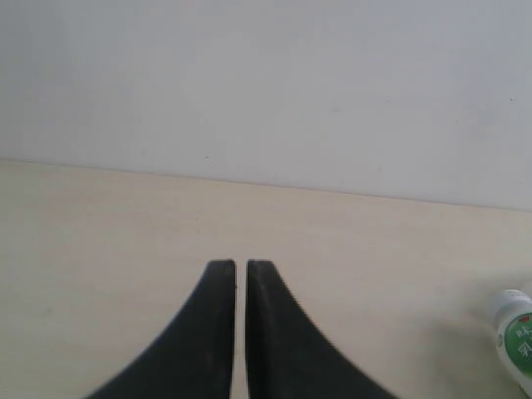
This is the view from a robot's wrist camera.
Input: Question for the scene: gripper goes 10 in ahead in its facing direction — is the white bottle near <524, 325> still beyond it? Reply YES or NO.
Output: NO.
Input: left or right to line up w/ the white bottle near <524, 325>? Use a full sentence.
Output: Relative to the gripper, the white bottle near <524, 325> is on the right.
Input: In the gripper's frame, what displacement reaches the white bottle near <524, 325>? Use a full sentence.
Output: Using the gripper's own axes, the move from the fingertips to the white bottle near <524, 325> is 8.6 in right, 7.0 in down and 8.3 in forward.
